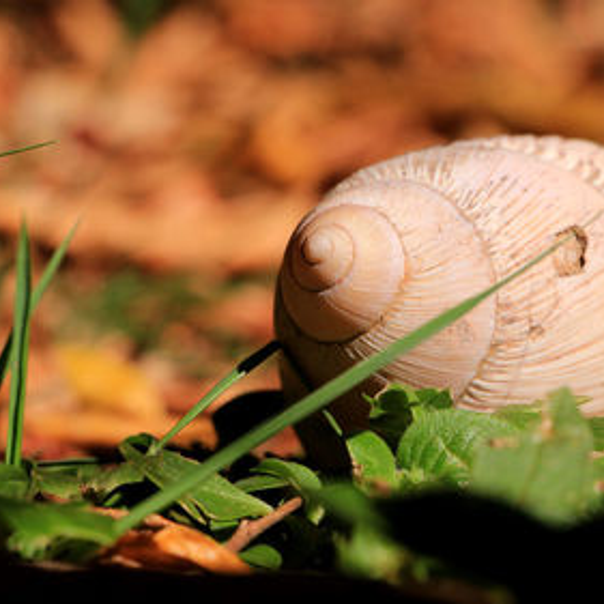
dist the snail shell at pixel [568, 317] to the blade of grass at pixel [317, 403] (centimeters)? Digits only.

2.6

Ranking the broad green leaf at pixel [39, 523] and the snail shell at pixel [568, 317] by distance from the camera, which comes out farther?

snail shell

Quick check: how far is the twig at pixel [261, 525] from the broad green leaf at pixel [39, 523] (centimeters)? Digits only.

1.7

